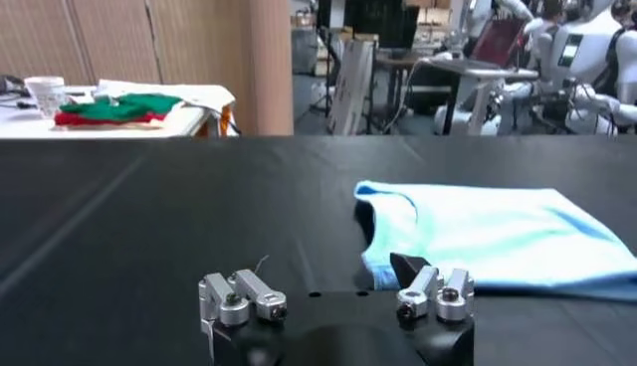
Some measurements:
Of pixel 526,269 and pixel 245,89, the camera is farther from pixel 245,89.
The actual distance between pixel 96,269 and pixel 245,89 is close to 1.75 m.
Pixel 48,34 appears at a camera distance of 1.68 m.
